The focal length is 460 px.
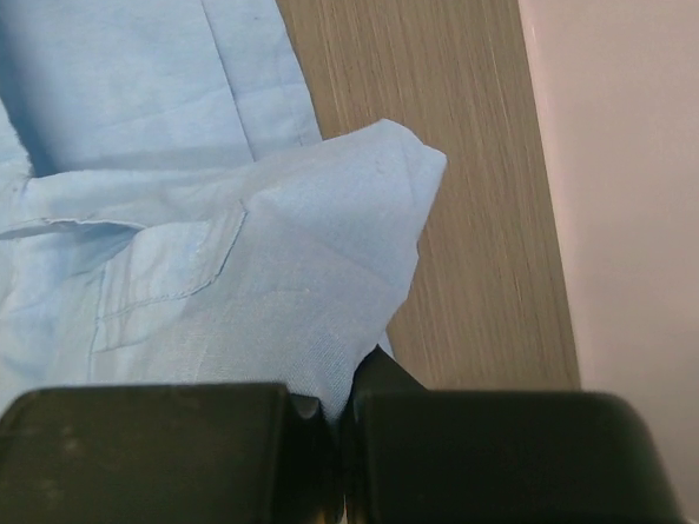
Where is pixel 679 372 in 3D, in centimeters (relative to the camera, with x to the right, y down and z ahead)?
(27.5, 9.2, 37.9)

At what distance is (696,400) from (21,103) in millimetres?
552

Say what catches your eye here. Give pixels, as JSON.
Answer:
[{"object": "pocket", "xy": [165, 279]}]

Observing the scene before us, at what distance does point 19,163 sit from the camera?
28.9cm

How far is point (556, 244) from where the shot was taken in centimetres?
46.2

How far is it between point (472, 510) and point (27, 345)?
300 mm

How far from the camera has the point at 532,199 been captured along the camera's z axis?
455 mm

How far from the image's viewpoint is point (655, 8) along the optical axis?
0.346 m

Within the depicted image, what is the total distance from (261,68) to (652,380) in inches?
16.95

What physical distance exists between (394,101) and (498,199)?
5.31 inches

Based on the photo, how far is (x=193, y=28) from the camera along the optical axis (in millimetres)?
354

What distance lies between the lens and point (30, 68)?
31.0 centimetres

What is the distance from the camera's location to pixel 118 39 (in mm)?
331

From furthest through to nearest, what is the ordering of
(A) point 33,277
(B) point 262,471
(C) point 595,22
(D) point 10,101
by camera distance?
(C) point 595,22 > (D) point 10,101 > (A) point 33,277 > (B) point 262,471

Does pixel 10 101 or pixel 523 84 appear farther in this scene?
pixel 523 84

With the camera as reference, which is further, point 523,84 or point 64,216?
point 523,84

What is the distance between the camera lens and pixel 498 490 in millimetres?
30

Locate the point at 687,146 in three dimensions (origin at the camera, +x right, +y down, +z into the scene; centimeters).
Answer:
(25.2, -8.6, 34.2)
